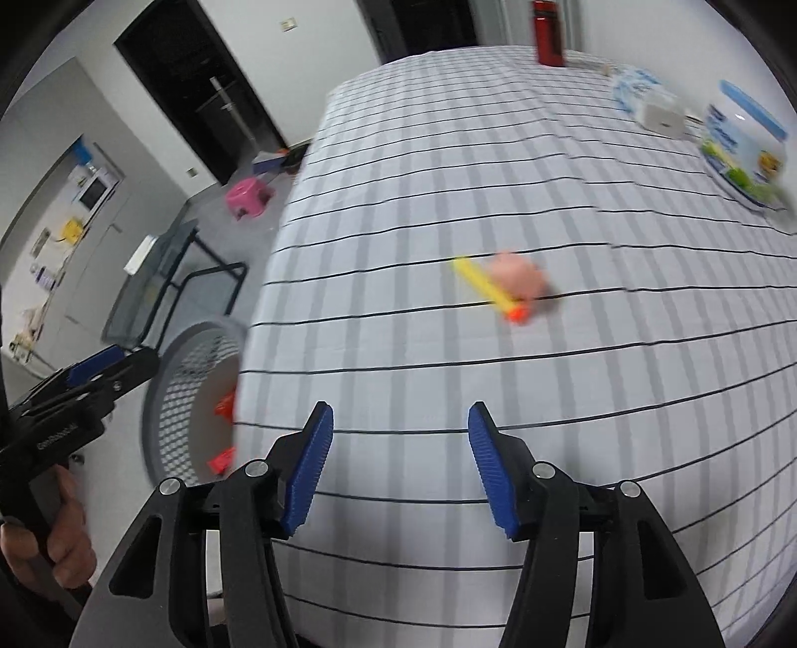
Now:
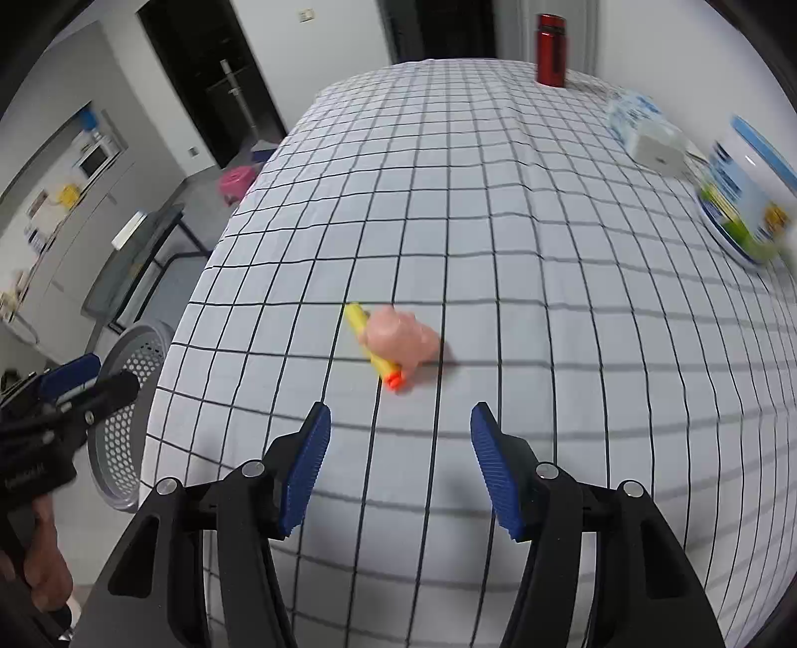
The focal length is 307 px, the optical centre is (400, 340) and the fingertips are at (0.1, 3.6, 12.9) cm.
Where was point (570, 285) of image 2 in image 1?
[624, 229]
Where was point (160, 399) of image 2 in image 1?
[251, 382]
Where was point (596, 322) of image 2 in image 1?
[651, 256]
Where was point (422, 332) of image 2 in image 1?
[534, 270]
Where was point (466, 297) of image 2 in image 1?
[550, 245]
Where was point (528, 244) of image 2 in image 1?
[583, 201]
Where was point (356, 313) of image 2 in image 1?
[465, 263]
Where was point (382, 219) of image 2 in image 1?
[452, 189]
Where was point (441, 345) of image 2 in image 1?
[543, 283]
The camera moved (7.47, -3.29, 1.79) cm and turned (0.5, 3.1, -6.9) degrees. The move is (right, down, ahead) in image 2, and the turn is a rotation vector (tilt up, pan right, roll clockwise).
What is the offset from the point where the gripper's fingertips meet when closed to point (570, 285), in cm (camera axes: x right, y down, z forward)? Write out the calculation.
Same point in image 1: (624, 229)
Lens distortion: too large to triangulate
Depth by eye ≈ 21.0 cm
Right of the camera ≈ 13.3 cm
Down from the camera ≈ -4.3 cm
From the fingertips = (right, down, depth) − fingertips = (13.3, -4.3, 21.0) − (0.1, 3.6, 12.9) = (13.2, -7.9, 8.1) cm
If I closed now, would that point be between the fingertips? no
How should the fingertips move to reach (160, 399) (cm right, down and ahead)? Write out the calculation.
Same point in image 1: (251, 382)
Lens distortion: too large to triangulate
Depth by eye ≈ 22.1 cm
Right of the camera ≈ -22.8 cm
Down from the camera ≈ 5.6 cm
From the fingertips = (right, down, depth) − fingertips = (-22.8, 5.6, 22.1) − (0.1, 3.6, 12.9) = (-22.9, 2.0, 9.2) cm
If I closed now, would that point be between the fingertips? no
